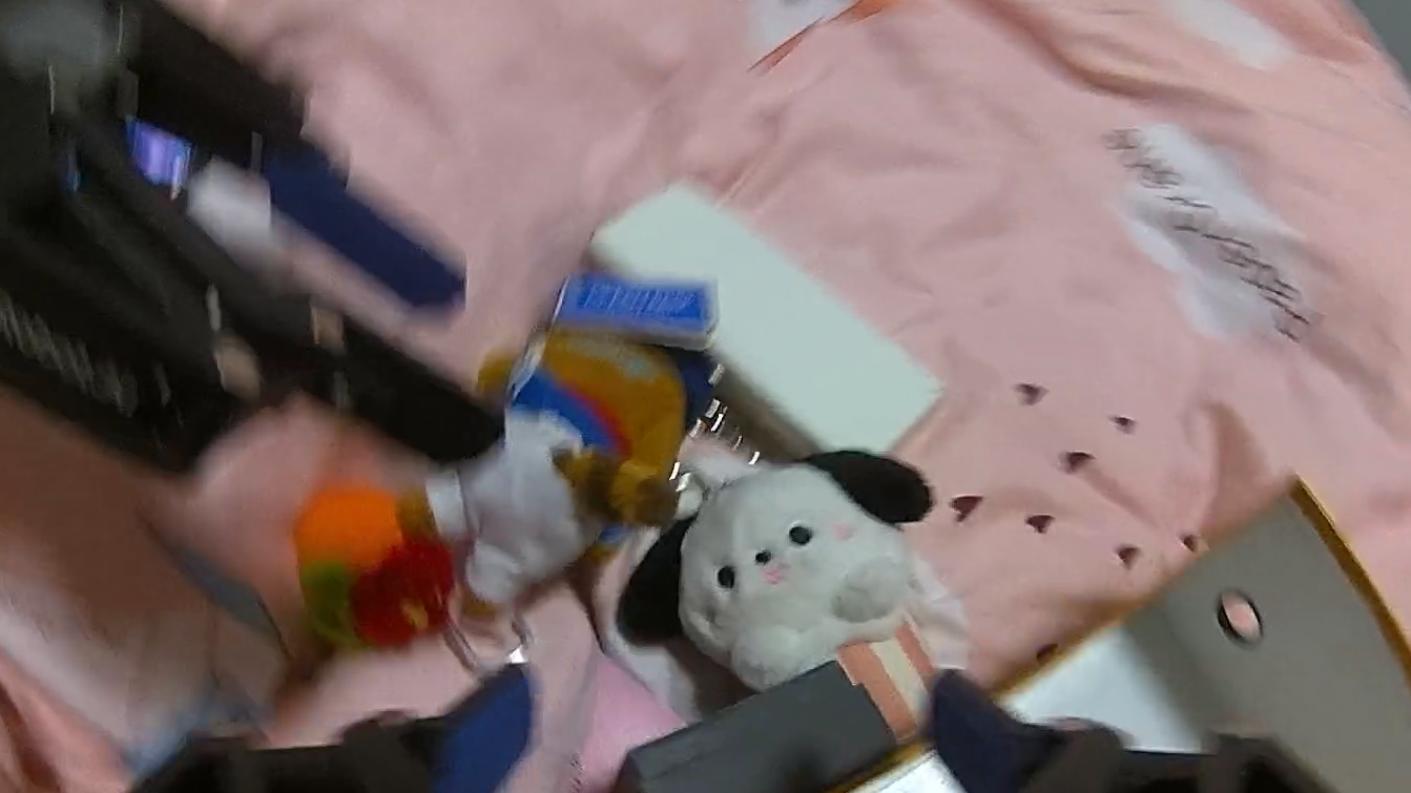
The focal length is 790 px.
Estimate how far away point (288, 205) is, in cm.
14.0
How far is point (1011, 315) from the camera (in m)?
0.339
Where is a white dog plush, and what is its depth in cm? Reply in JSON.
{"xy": [790, 566], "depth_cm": 23.2}
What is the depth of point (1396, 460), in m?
0.303
